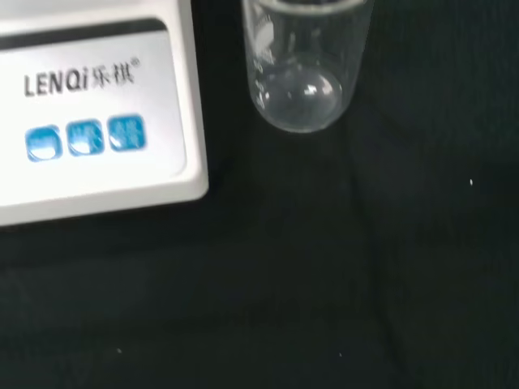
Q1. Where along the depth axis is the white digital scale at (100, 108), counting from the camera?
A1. 192mm or so.

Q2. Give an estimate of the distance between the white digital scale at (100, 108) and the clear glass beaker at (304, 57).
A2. Estimated: 80mm.

